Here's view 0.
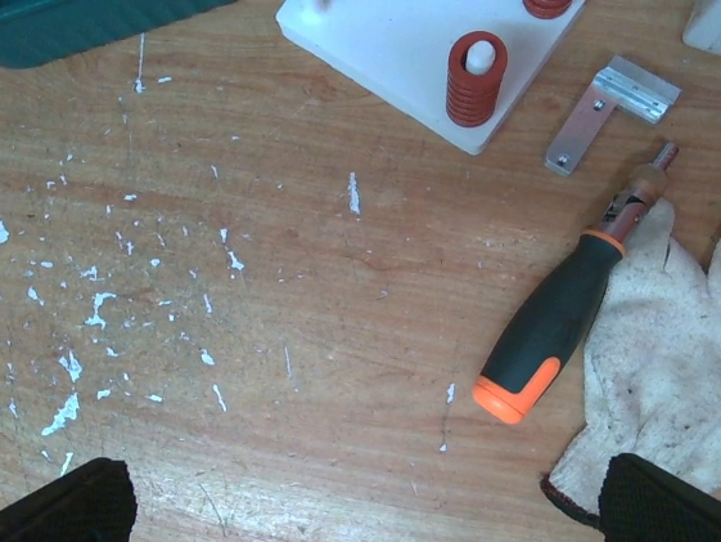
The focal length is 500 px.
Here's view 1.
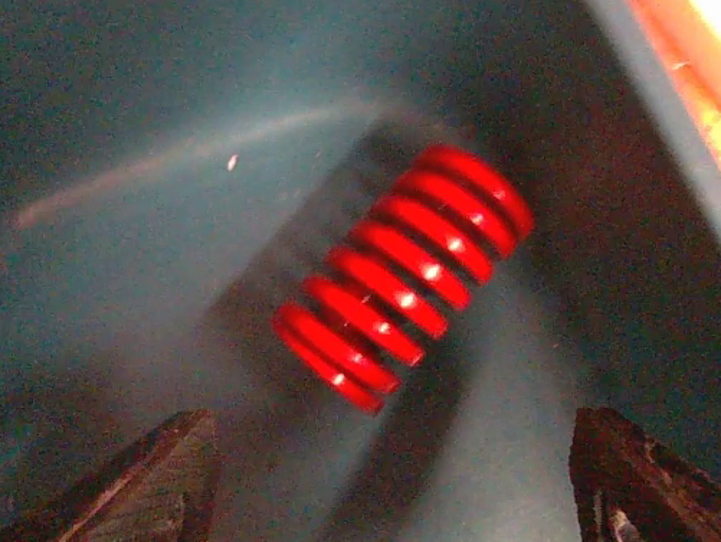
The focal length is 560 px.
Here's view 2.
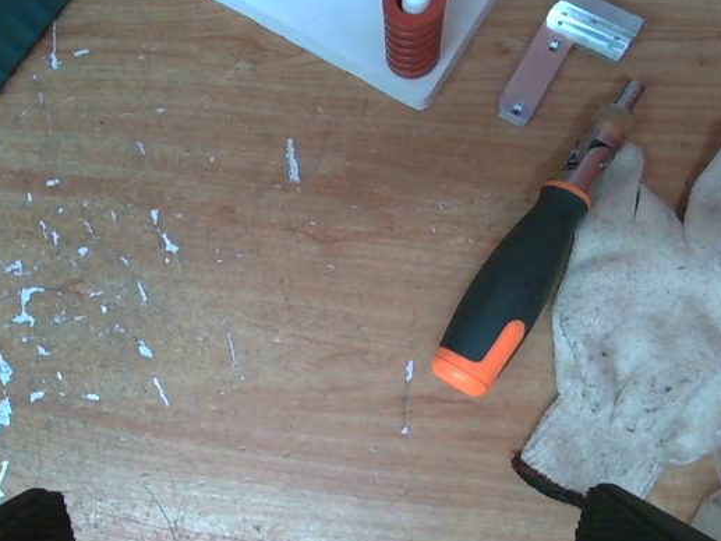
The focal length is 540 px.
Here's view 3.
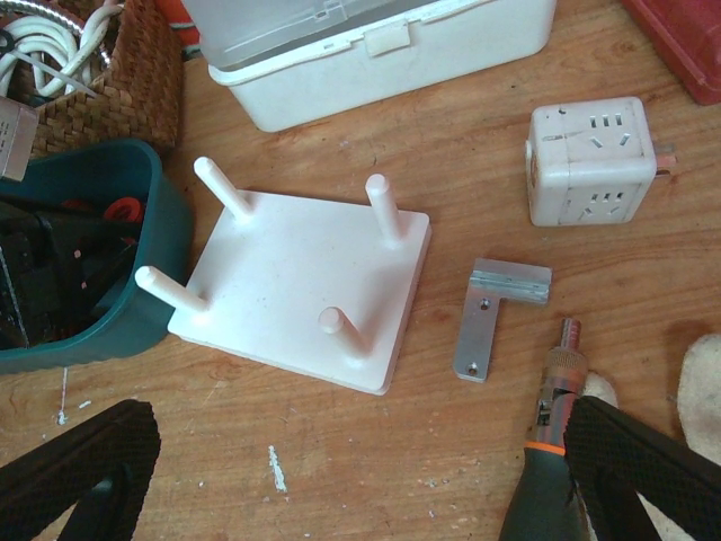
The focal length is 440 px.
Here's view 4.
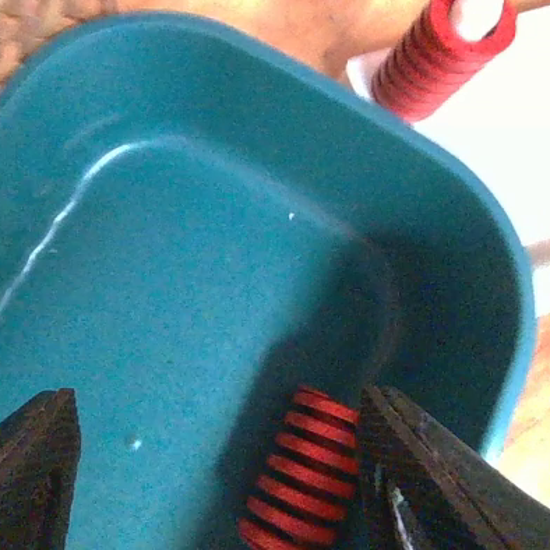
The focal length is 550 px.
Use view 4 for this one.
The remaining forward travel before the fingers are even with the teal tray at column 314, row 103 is 9.7 cm.
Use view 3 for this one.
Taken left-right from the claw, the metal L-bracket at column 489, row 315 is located 7.5 cm right.
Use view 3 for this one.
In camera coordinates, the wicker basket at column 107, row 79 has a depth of 32.2 cm.
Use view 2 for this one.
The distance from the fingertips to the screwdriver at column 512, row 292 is 20.2 cm.
